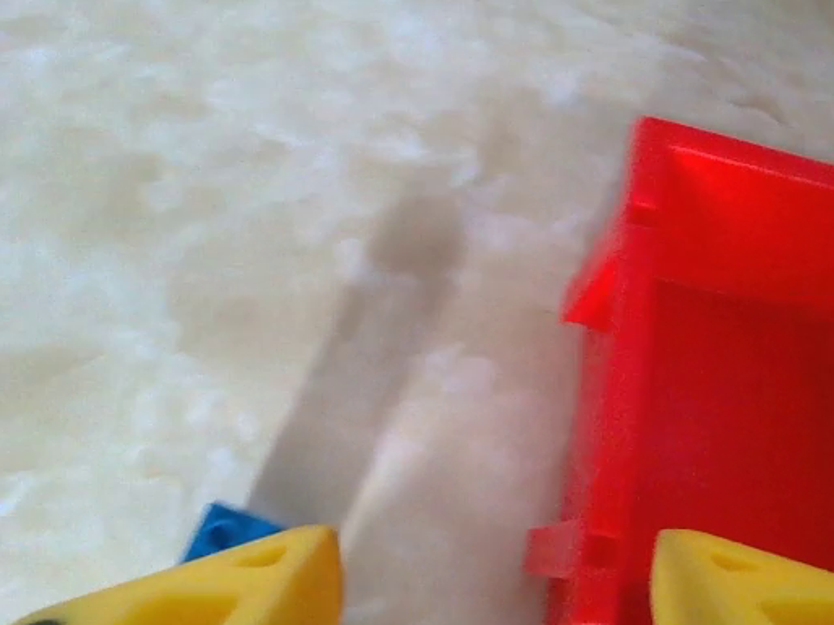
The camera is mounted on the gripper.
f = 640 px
[request] compared to the blue lego at column 227, row 525, is the red tray at column 803, row 353 closer to or farther from the camera?
[reply] Farther.
[request] Answer left or right: which side of the red tray at column 803, row 353 is the hand on in the photo?
[reply] Left.
[request] In terms of the image's left and right, which way does the red tray at column 803, row 353 go to reach the blue lego at column 227, row 525?
[reply] Left.
